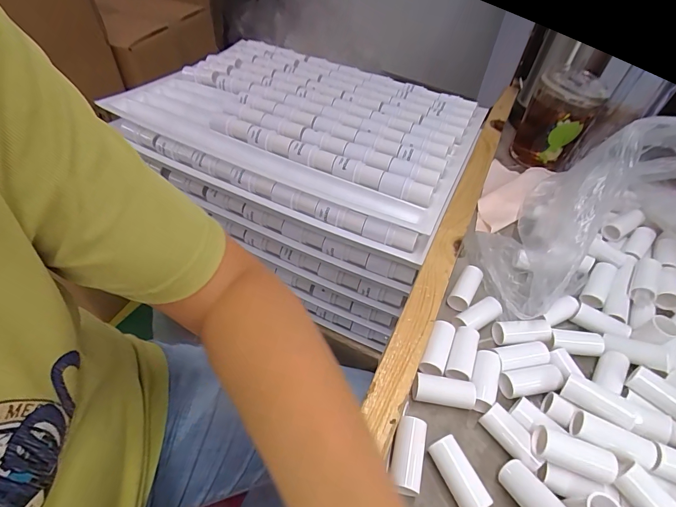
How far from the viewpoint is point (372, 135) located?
17.56 inches

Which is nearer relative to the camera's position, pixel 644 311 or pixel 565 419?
pixel 565 419

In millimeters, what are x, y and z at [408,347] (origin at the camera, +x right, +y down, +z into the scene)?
(57, 77, 293)

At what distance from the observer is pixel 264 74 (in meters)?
0.538

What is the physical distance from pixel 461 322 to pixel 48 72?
0.331 m

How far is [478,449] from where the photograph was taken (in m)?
0.269

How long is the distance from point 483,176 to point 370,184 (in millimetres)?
177

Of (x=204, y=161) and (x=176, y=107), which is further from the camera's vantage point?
(x=176, y=107)

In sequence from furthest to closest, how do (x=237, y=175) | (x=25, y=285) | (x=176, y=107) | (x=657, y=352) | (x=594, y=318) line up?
(x=176, y=107)
(x=237, y=175)
(x=594, y=318)
(x=657, y=352)
(x=25, y=285)

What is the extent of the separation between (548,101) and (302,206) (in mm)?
385

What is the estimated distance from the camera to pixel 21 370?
0.187 metres

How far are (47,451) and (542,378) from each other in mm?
347

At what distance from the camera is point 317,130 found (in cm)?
44.4

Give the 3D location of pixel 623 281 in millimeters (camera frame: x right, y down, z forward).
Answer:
(290, 28, 366)

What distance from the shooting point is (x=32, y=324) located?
18.8cm

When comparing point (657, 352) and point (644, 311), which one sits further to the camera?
point (644, 311)

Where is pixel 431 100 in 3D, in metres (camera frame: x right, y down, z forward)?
(0.138, -0.224, 0.527)

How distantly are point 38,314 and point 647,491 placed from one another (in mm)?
370

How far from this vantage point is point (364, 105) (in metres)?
0.493

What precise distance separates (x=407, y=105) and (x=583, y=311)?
1.113 ft

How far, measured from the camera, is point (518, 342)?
31.6cm

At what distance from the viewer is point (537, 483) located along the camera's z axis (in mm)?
235

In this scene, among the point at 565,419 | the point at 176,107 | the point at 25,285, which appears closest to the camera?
the point at 25,285
